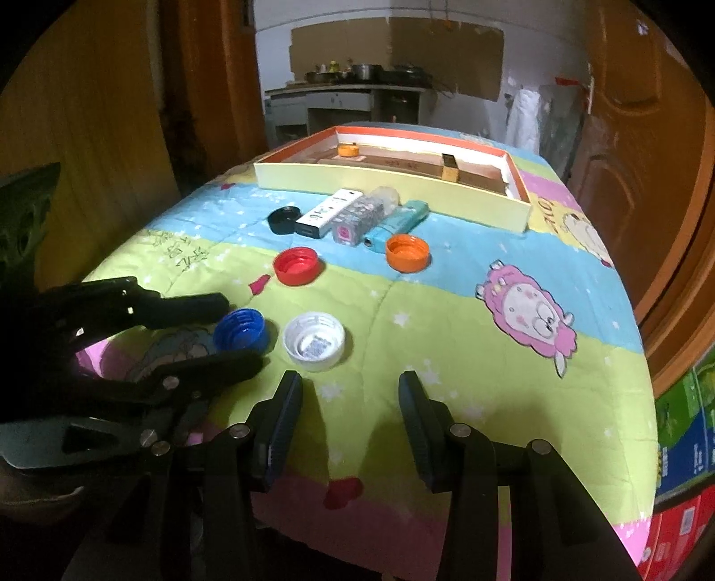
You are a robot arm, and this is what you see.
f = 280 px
The range from the camera to the spot at (361,71) is 53.8 in.
The distance from the spot at (376,132) to the spot at (542,445) is 18.8 in.
For the spot at (542,445) versus the spot at (230,159), closer to the camera is the spot at (542,445).
